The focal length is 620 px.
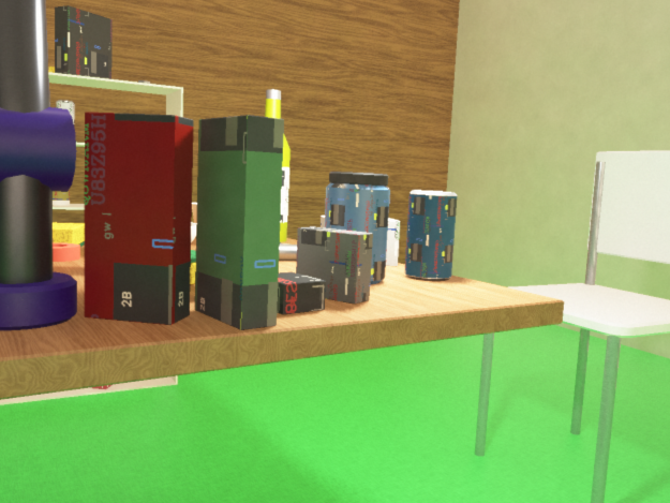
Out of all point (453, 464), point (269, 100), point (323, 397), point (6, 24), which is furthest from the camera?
point (323, 397)

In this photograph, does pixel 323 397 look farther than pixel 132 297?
Yes

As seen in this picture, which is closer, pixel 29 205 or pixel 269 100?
pixel 29 205

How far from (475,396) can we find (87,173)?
1.875 meters

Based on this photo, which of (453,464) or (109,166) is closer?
(109,166)

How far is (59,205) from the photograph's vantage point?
199.2 centimetres

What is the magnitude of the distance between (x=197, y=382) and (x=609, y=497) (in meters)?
1.341

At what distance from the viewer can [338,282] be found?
677 millimetres

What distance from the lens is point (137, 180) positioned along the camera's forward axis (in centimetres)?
52.9

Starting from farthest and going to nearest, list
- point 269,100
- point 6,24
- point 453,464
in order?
point 453,464 → point 269,100 → point 6,24

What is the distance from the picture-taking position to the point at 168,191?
52.6 centimetres

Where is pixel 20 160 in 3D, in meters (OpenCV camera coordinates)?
(-0.250, -0.072, 0.494)

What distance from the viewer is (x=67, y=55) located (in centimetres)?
190.2

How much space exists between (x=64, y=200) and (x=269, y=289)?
1678mm

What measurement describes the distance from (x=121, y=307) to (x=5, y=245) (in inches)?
4.12

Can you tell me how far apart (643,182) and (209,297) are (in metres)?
1.472

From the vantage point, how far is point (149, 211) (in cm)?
53.0

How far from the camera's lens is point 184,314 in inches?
22.29

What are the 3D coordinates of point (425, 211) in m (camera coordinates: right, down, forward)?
(0.122, -0.054, 0.837)

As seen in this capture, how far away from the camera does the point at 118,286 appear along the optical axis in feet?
1.781

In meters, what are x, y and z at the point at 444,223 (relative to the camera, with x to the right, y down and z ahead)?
(0.148, -0.038, 0.839)

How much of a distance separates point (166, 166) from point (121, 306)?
129mm

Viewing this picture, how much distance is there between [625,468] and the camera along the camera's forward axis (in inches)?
65.56
